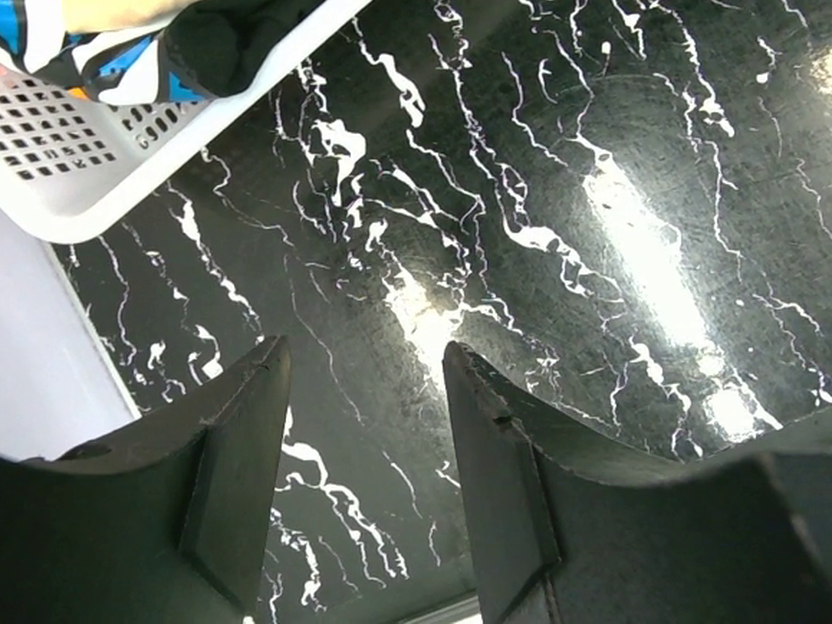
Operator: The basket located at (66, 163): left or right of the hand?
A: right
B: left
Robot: B: left
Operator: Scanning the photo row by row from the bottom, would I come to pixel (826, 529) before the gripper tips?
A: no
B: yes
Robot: B: yes
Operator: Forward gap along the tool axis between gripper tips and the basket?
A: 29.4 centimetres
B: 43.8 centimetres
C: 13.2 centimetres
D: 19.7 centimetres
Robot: D: 19.7 centimetres
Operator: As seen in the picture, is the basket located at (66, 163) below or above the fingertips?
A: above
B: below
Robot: A: above
